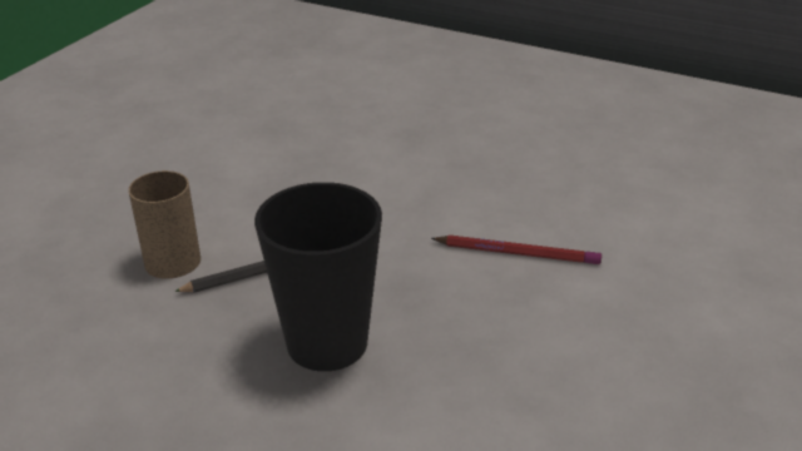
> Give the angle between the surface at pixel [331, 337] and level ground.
roughly 84°
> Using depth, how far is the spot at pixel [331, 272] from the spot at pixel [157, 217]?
roughly 16 centimetres
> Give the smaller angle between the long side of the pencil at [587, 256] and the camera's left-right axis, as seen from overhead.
roughly 12°
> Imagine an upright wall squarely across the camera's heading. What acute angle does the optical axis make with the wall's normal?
roughly 35°
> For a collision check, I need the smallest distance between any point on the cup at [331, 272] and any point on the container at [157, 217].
roughly 9 centimetres
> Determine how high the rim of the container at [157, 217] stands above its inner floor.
roughly 6 centimetres
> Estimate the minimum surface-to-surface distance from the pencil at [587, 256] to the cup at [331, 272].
roughly 10 centimetres
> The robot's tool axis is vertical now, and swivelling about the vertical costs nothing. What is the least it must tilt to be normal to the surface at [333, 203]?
roughly 83°
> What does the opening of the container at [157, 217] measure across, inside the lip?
roughly 4 centimetres
